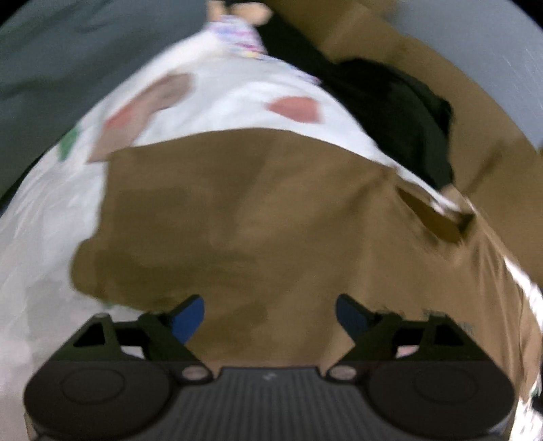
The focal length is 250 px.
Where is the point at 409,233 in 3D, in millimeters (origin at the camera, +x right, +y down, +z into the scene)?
(186, -6, 300)

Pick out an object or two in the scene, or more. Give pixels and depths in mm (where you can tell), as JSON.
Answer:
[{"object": "white patterned sheet", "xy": [44, 237]}, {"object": "dark garment", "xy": [400, 112], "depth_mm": 327}, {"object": "brown T-shirt", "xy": [264, 216], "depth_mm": 241}]

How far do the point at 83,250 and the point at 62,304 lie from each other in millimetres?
57

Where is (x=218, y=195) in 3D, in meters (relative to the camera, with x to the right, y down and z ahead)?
(-0.051, -0.042, 0.240)

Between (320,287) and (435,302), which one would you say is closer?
(320,287)

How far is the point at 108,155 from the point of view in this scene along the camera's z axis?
24.8 cm

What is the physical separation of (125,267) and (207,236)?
0.082 meters

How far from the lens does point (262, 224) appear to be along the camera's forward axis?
0.782ft

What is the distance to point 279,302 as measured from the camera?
0.213 meters

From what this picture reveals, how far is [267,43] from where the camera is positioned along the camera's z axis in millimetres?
403

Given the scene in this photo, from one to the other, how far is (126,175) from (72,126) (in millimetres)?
125

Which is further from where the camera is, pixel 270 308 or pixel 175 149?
pixel 175 149

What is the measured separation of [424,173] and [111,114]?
1.559 feet

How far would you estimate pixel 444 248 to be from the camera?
11.77 inches

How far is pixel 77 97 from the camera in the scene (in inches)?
7.83

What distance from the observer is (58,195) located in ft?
0.710

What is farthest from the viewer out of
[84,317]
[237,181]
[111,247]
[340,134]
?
[340,134]

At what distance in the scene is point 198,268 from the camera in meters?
0.209
